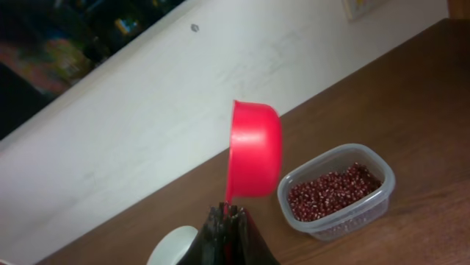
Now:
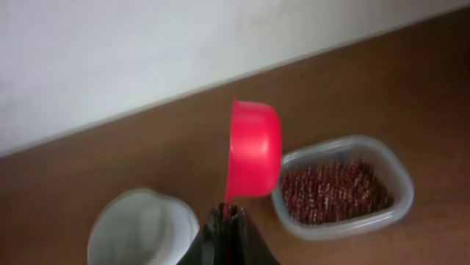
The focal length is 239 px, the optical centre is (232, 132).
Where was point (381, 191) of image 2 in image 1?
[374, 182]
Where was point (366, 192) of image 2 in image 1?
[363, 187]
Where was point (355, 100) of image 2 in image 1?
[351, 121]
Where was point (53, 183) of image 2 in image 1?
[119, 246]
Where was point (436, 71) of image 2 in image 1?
[417, 80]
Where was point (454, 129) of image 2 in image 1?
[441, 120]
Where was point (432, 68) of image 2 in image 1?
[413, 78]
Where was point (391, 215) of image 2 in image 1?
[376, 194]
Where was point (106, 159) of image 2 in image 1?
[158, 218]
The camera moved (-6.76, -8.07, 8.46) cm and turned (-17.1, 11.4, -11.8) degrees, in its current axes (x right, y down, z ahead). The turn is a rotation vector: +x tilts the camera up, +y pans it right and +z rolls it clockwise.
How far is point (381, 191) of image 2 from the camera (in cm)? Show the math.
In image 1: (374, 182)
Lens distortion: small
Corrected for the turn = (374, 182) rotated by (17.1, -11.4, 11.8) degrees = (308, 129)
Shift in x = 308 - 381 = -73 px
Pixels from centre = 308 - 232 = 76 px
Depth = (focal length * move right - pixels from centre * move ahead) / shift = (239 * (-6.76) - 76 * 8.46) / (-73) = (-1615.64 - 642.96) / (-73) = -2258.6 / (-73) = 30.9 cm
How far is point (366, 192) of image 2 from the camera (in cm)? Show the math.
In image 1: (363, 187)
Lens distortion: small
Corrected for the turn = (363, 187) rotated by (17.1, -11.4, 11.8) degrees = (298, 132)
Shift in x = 298 - 366 = -68 px
Pixels from centre = 298 - 232 = 66 px
Depth = (focal length * move right - pixels from centre * move ahead) / shift = (239 * (-6.76) - 66 * 8.46) / (-68) = (-1615.64 - 558.36) / (-68) = -2174 / (-68) = 32.0 cm
